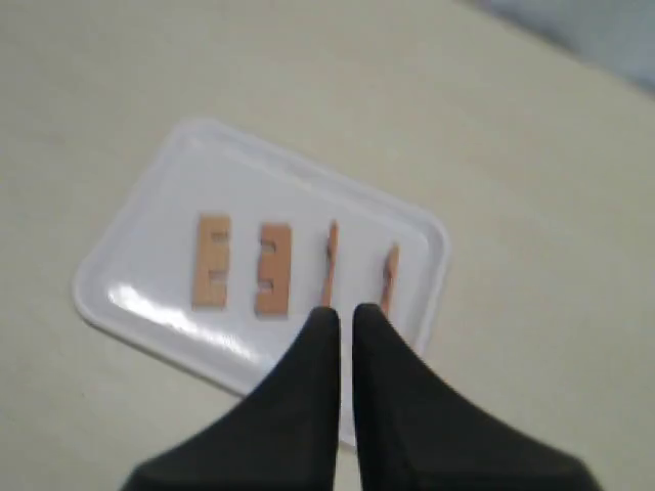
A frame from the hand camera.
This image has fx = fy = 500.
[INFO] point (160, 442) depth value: 0.344 m
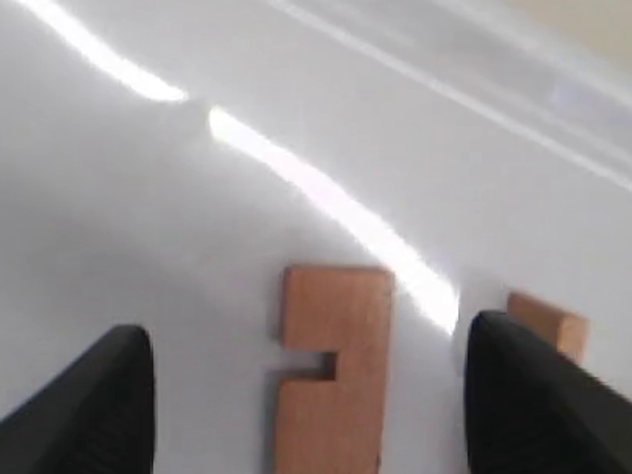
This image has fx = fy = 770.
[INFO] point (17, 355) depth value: 0.168 m
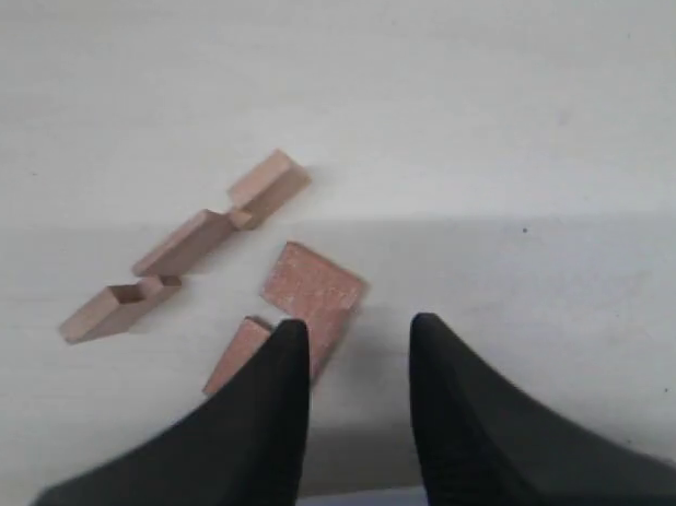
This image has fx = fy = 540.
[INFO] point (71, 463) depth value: 0.167 m
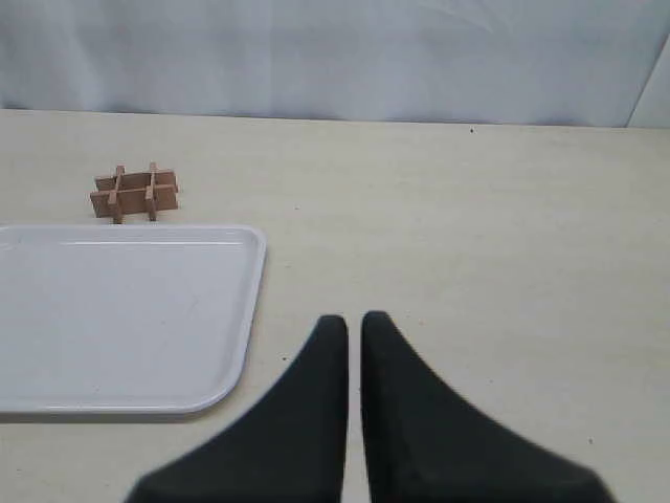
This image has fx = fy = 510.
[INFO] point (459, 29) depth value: 0.644 m
